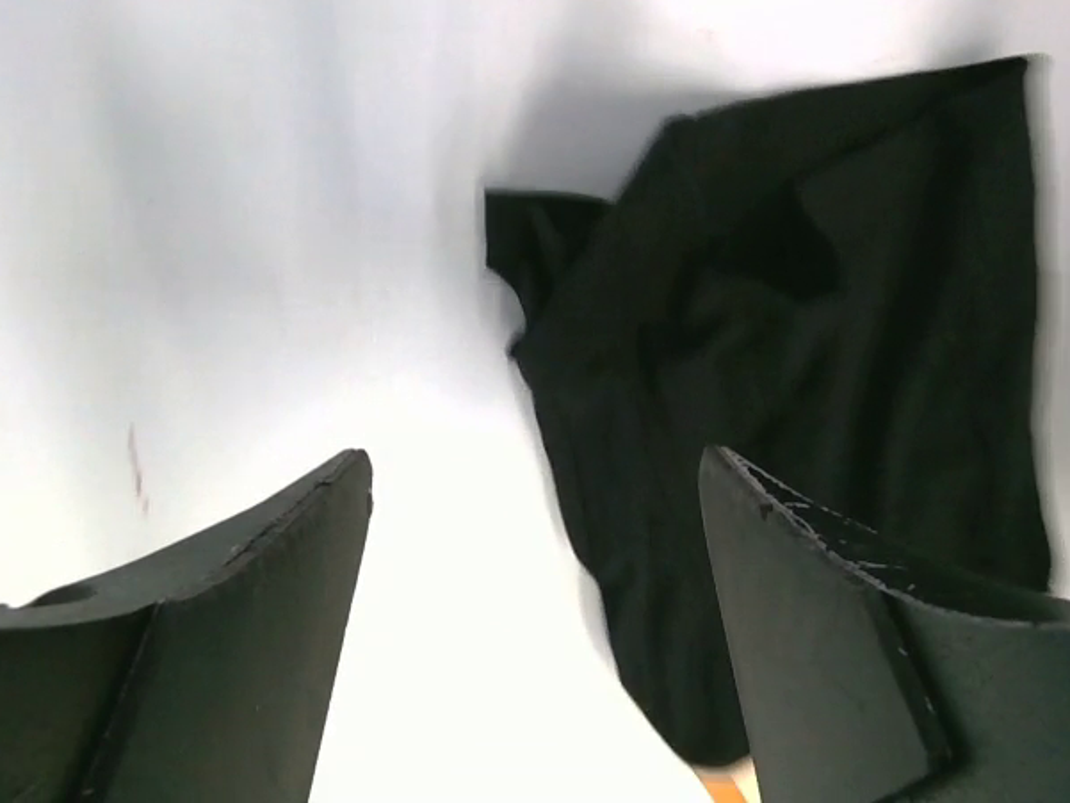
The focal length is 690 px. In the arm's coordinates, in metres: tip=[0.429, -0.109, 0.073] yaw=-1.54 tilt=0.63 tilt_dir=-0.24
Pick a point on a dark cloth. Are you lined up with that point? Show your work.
Dark cloth: at (803, 291)
Where the gripper would land if lowered vertically: (493, 385)
Error right in the picture ≈ 0.095 m
Error up in the picture ≈ 0.027 m
Picture right, in the arm's axes = (cos(yaw), sin(yaw)) = (cos(-1.54), sin(-1.54)) = (0.031, -1.000)
Picture up, in the arm's axes = (-sin(yaw), cos(yaw)) = (1.000, 0.031)
Move = error right · picture right + error up · picture up = 0.095 · (0.031, -1.000) + 0.027 · (1.000, 0.031) = (0.030, -0.094) m
Goal = tip + move = (0.429, -0.109) + (0.030, -0.094) = (0.459, -0.203) m
Length of the move = √(0.030² + (-0.094)²) = 0.099 m
Lined up (within 0.02 m)? 0.099 ≥ 0.02, so no
